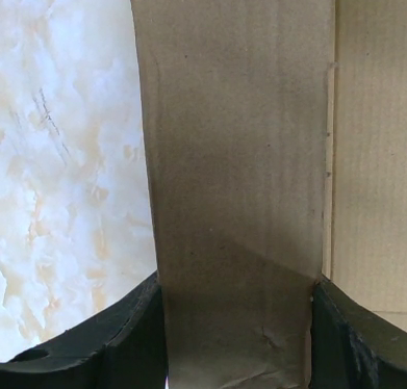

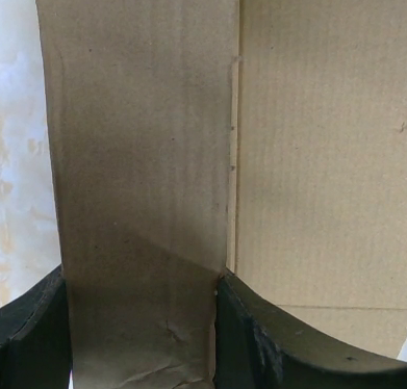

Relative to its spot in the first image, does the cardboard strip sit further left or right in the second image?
left
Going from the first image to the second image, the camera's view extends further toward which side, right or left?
right
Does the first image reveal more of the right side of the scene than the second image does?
no
